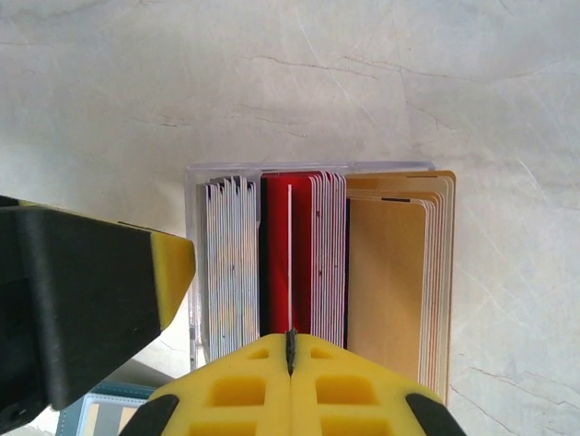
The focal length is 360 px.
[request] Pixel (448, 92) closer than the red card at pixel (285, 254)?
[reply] No.
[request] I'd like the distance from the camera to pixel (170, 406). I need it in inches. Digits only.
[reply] 2.3
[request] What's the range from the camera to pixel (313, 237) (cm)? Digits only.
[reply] 13.4
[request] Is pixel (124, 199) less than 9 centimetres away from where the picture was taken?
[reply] No.
